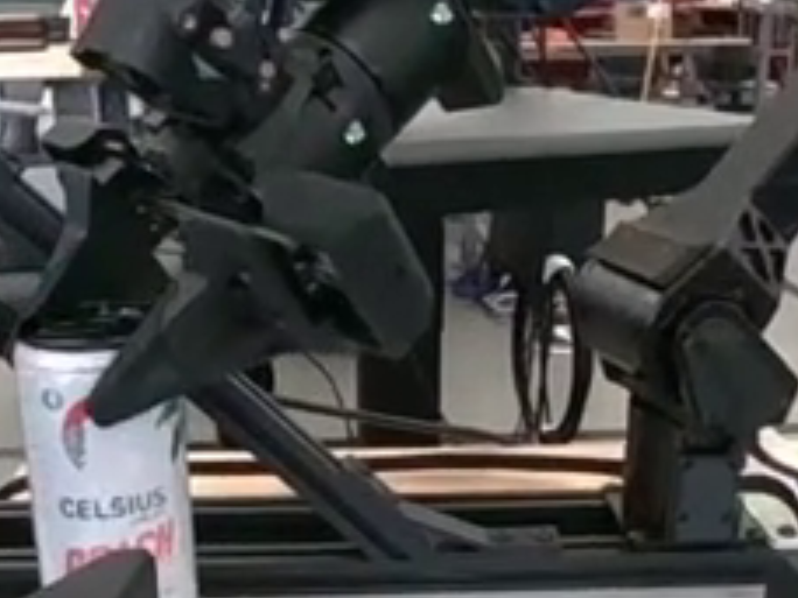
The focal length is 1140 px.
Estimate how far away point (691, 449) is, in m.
0.523
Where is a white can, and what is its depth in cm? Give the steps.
Position in the image: (110, 473)
Endpoints: (37, 540), (190, 523)
Span in pixels = √((190 - 37)² + (540 - 523)²) = 154 px
True span ≈ 5.6 cm
Distance = focal length · true span / span in pixels = 1140 · 5.6 / 154 = 41.5 cm
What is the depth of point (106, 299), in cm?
41.5
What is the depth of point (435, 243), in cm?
95.2
